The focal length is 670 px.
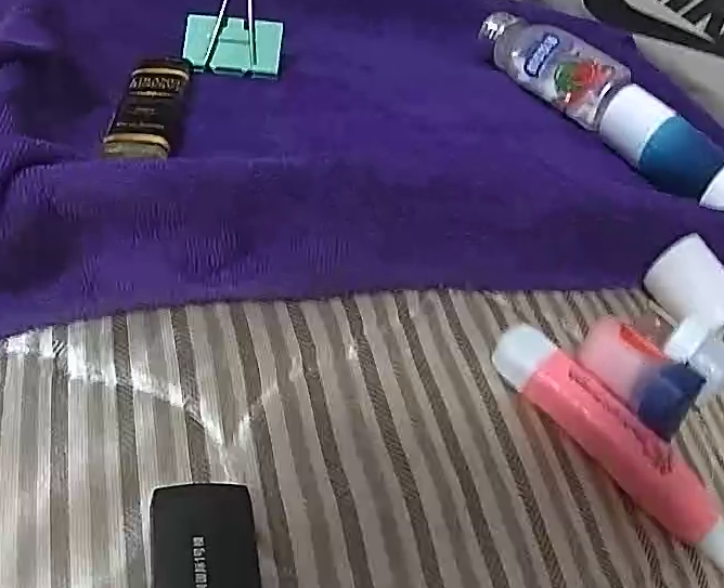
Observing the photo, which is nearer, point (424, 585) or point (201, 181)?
point (424, 585)

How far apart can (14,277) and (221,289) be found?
5.5 centimetres

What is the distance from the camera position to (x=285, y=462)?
0.483 ft

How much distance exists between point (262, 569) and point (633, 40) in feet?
1.28

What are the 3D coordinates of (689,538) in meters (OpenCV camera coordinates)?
(0.091, 0.057, 0.155)

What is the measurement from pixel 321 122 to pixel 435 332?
0.358 ft

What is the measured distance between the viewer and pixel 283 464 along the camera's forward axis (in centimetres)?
14.7

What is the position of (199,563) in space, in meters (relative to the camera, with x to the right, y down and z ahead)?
(-0.030, 0.050, 0.114)

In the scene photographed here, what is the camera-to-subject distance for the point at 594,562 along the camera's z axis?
0.15 metres

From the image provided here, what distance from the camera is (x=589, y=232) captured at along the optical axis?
20.6cm

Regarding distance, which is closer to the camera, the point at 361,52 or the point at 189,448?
the point at 189,448

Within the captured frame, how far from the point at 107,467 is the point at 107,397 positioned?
20 millimetres

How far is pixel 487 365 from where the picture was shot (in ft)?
0.61

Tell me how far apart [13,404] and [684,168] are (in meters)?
0.28

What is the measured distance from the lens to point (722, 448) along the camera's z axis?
190mm

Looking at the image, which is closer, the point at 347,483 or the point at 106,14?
the point at 347,483

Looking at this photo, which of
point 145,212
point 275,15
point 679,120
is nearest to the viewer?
point 145,212

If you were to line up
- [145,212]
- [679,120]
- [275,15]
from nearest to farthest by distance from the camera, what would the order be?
1. [145,212]
2. [679,120]
3. [275,15]

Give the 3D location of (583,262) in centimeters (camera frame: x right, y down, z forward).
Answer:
(7.4, -1.3, 21.4)

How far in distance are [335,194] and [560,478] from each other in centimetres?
9.3

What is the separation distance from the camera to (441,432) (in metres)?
0.17

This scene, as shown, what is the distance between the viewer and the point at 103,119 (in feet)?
0.75

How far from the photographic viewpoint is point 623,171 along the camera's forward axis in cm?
30.1
